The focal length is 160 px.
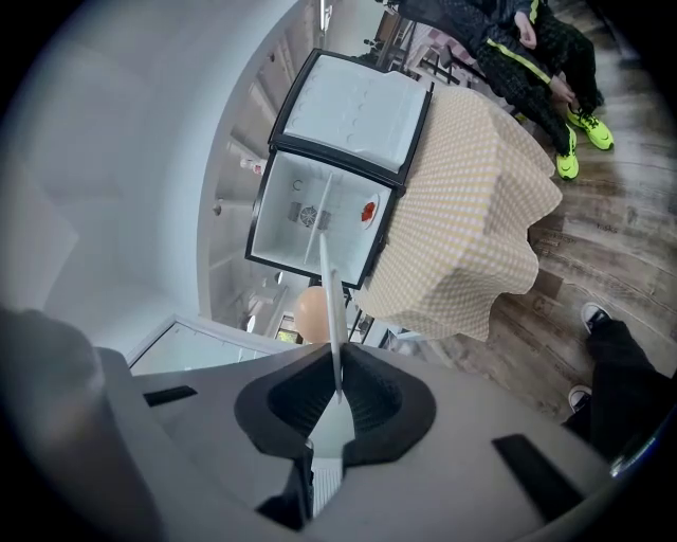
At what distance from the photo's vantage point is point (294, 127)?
379 mm

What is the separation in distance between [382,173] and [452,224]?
0.30 m

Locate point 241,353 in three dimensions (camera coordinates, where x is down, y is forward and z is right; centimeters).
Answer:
(84.4, 135.6, -100.3)

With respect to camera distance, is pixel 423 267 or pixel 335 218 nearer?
pixel 423 267

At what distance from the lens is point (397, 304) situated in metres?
0.43

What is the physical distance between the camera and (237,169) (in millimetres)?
3029

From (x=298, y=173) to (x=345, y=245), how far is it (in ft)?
1.29

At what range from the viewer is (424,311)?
353mm

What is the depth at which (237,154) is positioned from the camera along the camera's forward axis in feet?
9.16

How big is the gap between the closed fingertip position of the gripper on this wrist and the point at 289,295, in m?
4.30

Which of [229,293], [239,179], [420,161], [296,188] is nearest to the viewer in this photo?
[420,161]

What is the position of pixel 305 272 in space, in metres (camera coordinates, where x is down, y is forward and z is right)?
(0.011, 0.579, -0.132)

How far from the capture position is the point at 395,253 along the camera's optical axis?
0.50 m

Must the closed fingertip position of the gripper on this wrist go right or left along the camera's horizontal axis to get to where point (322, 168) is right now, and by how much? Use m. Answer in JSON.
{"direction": "left", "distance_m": 0.059}

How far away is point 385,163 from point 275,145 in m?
0.35

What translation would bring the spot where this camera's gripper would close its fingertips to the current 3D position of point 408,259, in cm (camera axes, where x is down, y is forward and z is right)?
(-8.0, 31.5, 19.5)

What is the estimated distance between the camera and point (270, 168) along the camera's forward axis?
1.501 ft

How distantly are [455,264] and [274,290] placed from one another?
4345mm

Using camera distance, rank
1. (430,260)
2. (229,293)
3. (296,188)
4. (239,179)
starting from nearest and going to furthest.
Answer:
(430,260)
(296,188)
(239,179)
(229,293)

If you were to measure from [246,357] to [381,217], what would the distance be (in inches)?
67.49

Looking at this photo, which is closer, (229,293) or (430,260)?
(430,260)

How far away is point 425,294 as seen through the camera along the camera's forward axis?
0.33 meters

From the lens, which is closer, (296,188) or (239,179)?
(296,188)

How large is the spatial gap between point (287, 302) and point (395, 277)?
13.412 feet

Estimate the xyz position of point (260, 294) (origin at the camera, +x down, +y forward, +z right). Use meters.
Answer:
(0.685, 4.042, -2.176)

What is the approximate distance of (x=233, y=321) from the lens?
367.5 cm

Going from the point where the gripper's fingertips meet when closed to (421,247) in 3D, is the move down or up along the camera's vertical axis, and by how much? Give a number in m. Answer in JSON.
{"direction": "up", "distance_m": 0.109}
